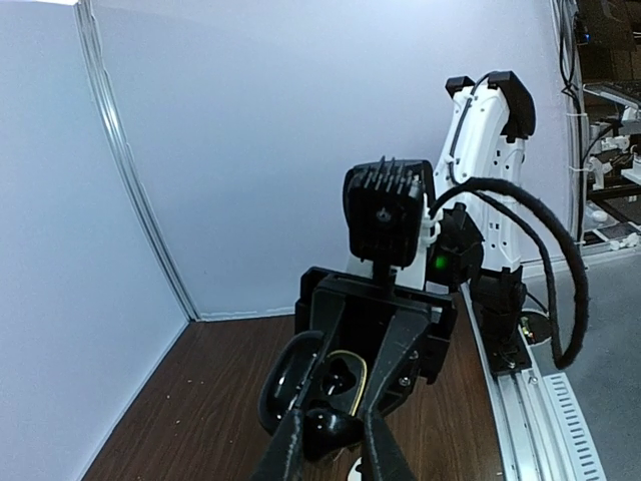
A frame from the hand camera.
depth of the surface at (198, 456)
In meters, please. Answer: 0.458 meters.
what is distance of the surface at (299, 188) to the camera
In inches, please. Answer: 28.1 inches.
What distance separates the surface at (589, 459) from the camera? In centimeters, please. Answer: 28.0 centimeters.
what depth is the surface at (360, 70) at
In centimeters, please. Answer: 58.4 centimeters.
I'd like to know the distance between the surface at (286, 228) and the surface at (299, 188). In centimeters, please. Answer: 10.1 centimeters.
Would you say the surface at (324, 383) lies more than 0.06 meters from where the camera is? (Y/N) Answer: Y.
